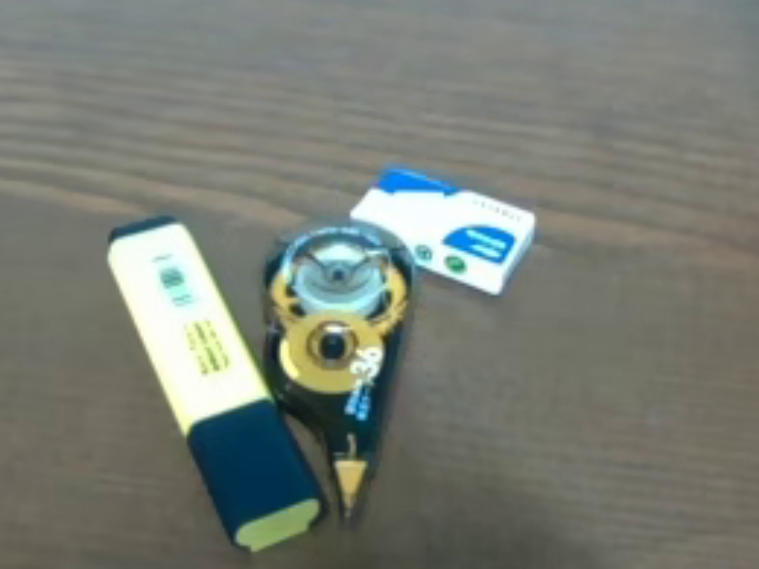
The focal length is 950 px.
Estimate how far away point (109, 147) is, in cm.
33.7
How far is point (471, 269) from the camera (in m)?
0.30
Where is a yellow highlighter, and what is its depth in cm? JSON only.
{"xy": [261, 482], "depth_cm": 23.5}
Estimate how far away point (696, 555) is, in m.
0.25
